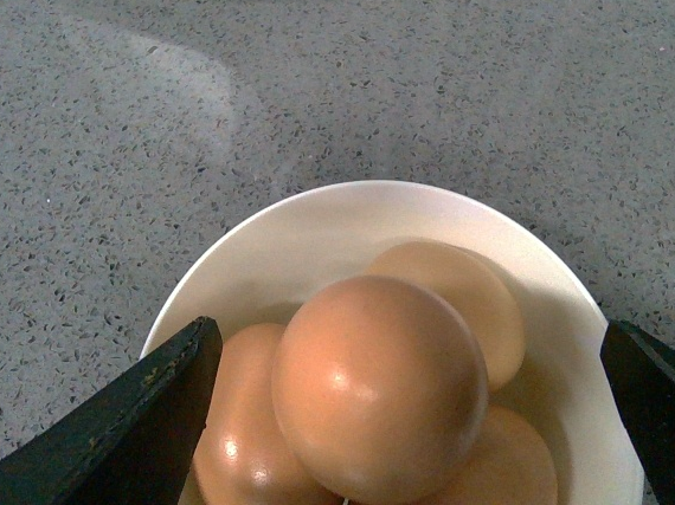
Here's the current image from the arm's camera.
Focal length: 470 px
[request] How much reach is still needed along the approach axis to get level with the white bowl @ (309, 241), in metres? Reply in plain English.
[reply] 0.043 metres.
[request] At what distance from the camera does the egg @ (380, 380) appear, in metres? Reply in plain English.
[reply] 0.080 metres.
[request] side-to-side offset of the white bowl @ (309, 241) from fingertips
Use metres. Reply in plain English.
[reply] Roughly 0.024 metres to the left for the white bowl @ (309, 241).
